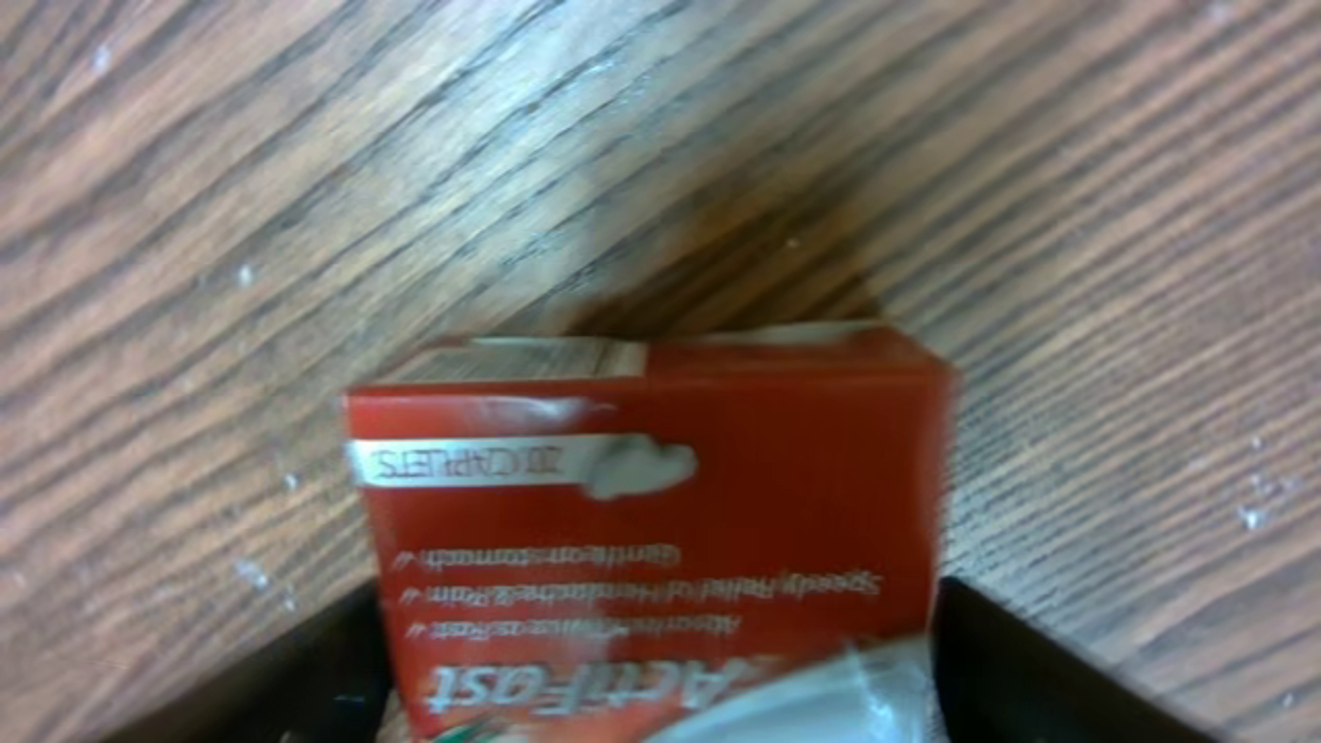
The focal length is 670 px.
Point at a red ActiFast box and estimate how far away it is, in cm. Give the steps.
Position in the image: (653, 504)
Edges: (375, 548), (936, 524)
Span in the image = sqrt((936 - 375)^2 + (548 - 524)^2) = 562 px
Physical span ≈ 6.5 cm
Depth = focal length * physical span / span in the image = 670 * 6.5 / 562 = 7.7 cm
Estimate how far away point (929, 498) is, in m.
0.07
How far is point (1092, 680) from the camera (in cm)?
6.3
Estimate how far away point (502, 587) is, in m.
0.08
